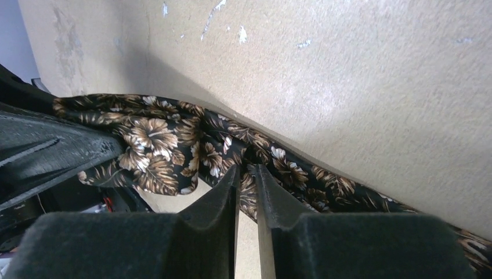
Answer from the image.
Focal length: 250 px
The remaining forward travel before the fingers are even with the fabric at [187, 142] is 1.4cm.
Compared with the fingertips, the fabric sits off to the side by 3.7cm left.
